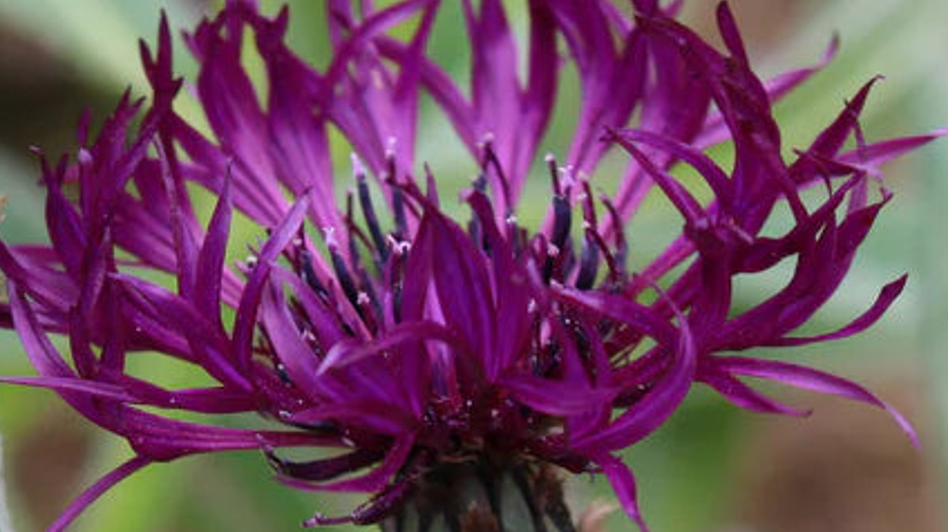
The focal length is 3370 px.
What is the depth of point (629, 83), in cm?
20.5
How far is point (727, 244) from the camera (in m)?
0.186
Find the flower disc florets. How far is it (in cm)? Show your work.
Pixel: (439, 238)
Opposite edges: (12, 293), (920, 141)
Size in pixels = √((920 - 12)² + (293 - 141)²) = 921 px
True size ≈ 5.3 cm
Depth = focal length × true size / size in pixels = 3370 × 5.3 / 921 = 19.4 cm
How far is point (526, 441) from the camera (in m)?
0.189
